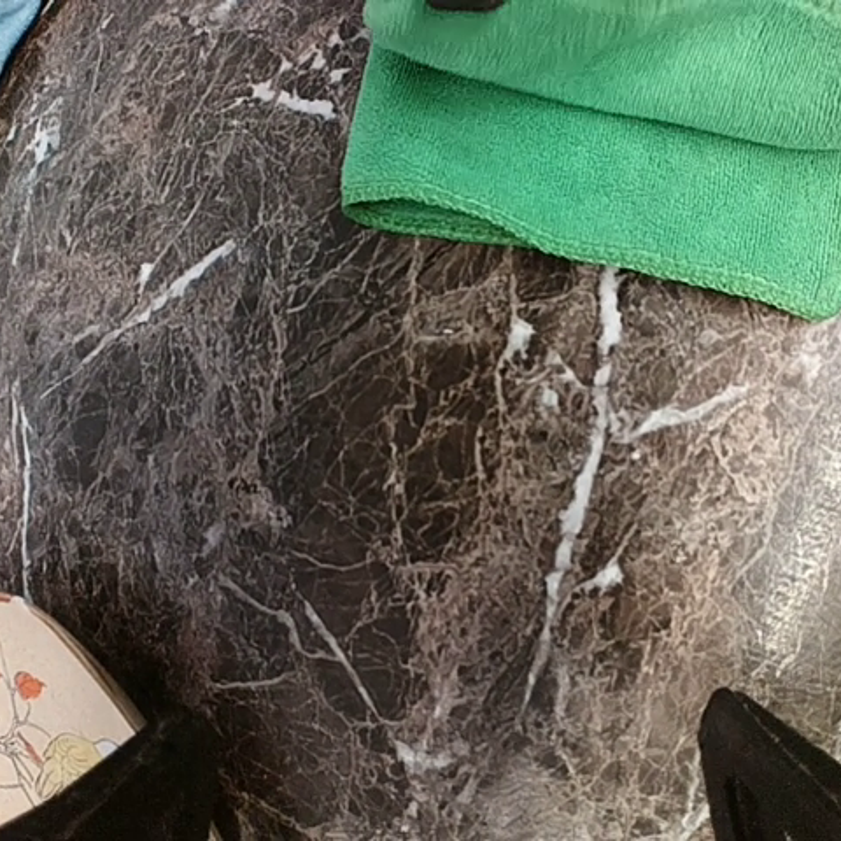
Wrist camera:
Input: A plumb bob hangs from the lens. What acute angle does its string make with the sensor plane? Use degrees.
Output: 72
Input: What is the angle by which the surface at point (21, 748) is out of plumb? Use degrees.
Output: 88
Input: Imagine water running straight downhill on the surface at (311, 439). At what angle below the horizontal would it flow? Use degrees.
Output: 0
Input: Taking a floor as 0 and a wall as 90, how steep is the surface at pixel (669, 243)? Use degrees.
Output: 1
